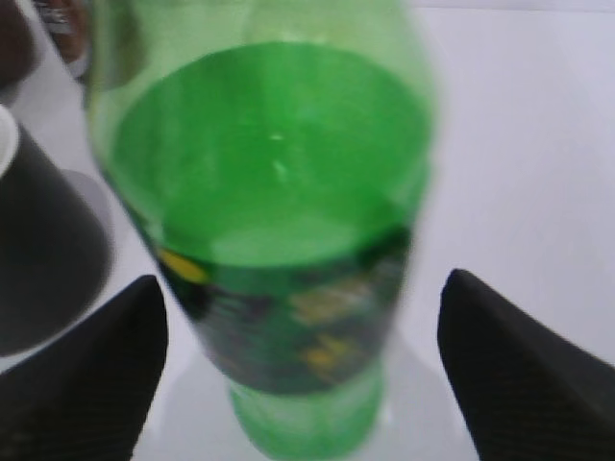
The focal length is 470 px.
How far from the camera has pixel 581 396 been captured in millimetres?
68

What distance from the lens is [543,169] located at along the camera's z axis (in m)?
0.23

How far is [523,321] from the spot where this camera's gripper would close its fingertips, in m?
0.05

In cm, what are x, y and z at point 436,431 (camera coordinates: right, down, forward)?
(4.3, 7.3, 15.9)

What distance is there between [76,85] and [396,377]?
9.99 inches

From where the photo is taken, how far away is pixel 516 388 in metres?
0.08

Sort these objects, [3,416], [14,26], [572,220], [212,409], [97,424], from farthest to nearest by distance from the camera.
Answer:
[14,26], [572,220], [212,409], [97,424], [3,416]

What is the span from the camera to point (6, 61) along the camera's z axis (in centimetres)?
29.0

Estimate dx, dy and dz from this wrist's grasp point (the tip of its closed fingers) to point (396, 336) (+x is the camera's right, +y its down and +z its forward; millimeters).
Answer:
(35, 22, 61)

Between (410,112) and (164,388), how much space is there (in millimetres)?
182

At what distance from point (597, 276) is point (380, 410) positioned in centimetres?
10.3

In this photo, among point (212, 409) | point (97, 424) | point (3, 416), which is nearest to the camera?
point (3, 416)

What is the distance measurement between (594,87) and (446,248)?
0.14 m

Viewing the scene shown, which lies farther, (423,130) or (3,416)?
(423,130)

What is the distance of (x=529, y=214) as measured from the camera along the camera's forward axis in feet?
0.69

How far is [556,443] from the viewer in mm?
70

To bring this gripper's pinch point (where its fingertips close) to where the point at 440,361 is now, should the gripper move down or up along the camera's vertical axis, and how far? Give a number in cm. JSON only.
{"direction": "down", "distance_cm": 2.9}

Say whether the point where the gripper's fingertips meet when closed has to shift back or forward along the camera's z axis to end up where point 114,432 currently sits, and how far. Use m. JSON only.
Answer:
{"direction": "back", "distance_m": 0.029}

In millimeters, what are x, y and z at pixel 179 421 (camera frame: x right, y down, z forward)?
(-44, 71, 161)

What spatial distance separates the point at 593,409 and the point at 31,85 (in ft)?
1.10

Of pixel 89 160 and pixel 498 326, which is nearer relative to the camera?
pixel 498 326

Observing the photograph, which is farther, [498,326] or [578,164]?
[578,164]

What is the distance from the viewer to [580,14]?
1.005ft

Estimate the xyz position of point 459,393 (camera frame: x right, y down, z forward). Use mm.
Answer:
(35, 41, 109)

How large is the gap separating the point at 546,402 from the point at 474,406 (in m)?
0.03

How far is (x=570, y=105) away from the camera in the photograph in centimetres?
25.4

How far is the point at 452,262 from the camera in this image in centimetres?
19.8
